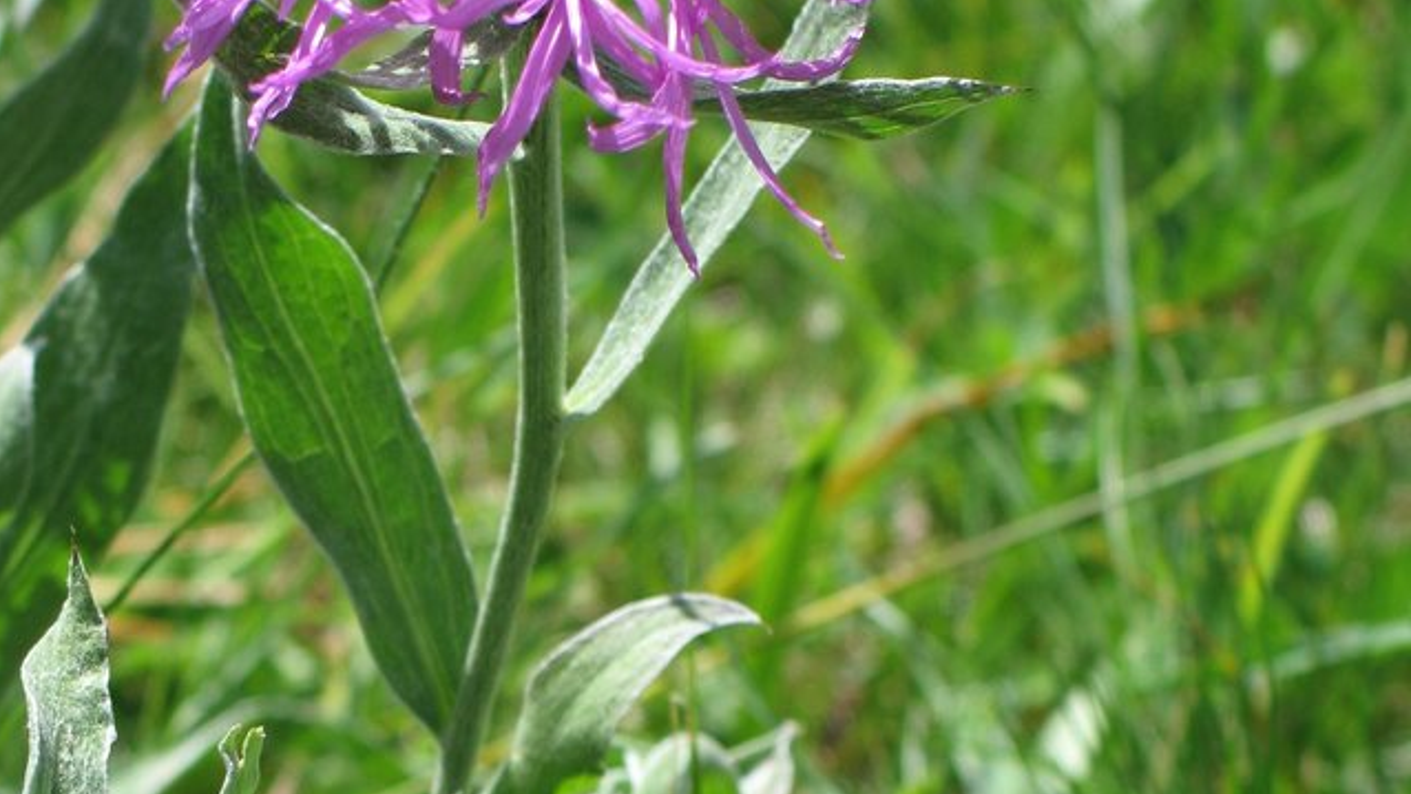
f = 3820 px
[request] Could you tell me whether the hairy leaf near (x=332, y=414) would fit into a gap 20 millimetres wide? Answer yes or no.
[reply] yes
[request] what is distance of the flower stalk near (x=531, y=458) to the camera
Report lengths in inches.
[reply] Its depth is about 8.3 inches.
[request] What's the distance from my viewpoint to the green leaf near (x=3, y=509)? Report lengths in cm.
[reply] The depth is 24.1 centimetres.
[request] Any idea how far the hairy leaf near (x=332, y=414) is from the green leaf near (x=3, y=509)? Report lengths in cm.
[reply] ~3.0 centimetres
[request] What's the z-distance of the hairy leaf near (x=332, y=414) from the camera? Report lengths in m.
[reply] It's 0.221 metres away.
